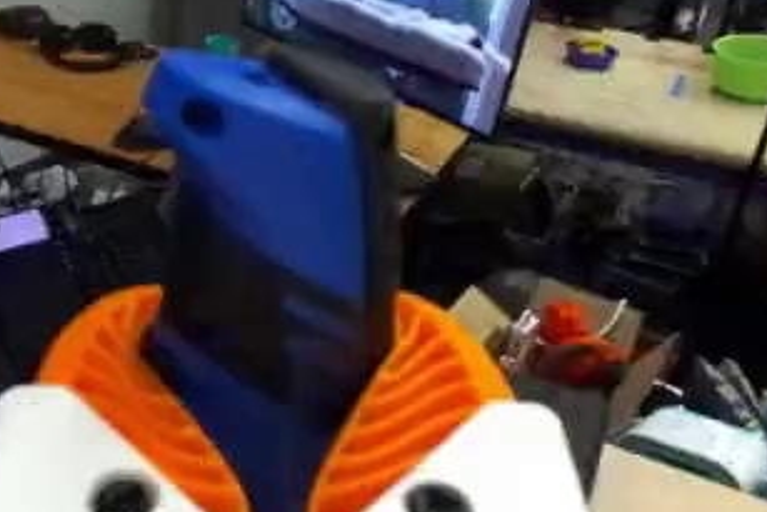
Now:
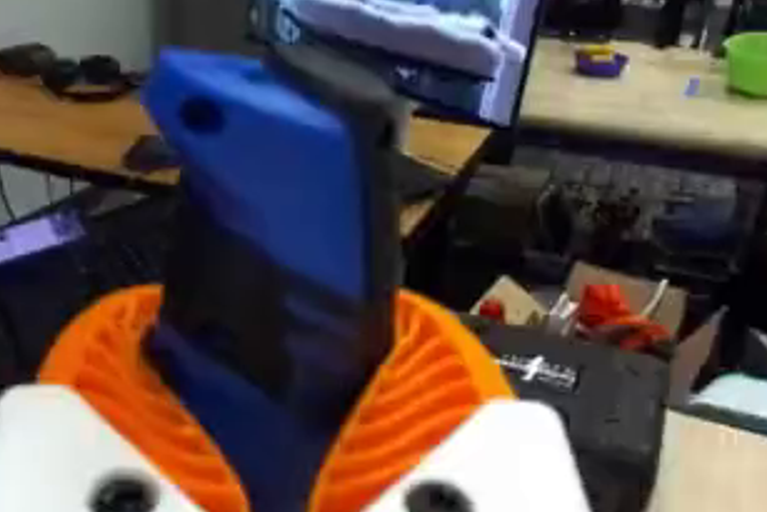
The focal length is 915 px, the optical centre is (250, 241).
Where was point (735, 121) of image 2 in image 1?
[715, 126]
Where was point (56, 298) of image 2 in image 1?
[44, 296]
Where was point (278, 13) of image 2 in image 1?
[274, 2]
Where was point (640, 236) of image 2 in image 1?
[619, 222]
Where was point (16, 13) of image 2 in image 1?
out of view
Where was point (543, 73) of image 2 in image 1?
[534, 62]
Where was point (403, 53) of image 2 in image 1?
[394, 54]
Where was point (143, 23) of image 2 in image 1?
out of view
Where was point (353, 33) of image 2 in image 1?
[346, 30]
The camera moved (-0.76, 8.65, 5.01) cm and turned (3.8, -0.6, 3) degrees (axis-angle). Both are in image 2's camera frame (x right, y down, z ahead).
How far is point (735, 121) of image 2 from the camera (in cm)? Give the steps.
Same point in image 1: (715, 126)
Lens distortion: small
Without the rotation = (715, 126) rotated by (-3.8, 0.6, -3) degrees = (719, 162)
Shift in y = 162 - 121 = 41 px
Pixels from centre = 162 - 241 = -79 px
Depth = (focal length * move down - pixels from centre * move ahead) / shift = (915 * 8.65 - (-79) * 5.01) / 41 = (7914.75 - (-395.79)) / 41 = 8310.54 / 41 = 202.7 cm
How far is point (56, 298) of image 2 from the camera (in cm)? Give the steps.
Same point in image 1: (44, 296)
Lens distortion: small
Without the rotation = (44, 296) rotated by (-3.8, 0.6, -3) degrees = (57, 368)
Shift in y = 368 - 298 = 70 px
Pixels from centre = 368 - 241 = 127 px
Depth = (focal length * move down - pixels from centre * move ahead) / shift = (915 * 8.65 - 127 * 5.01) / 70 = (7914.75 - 636.27) / 70 = 7278.48 / 70 = 104.0 cm
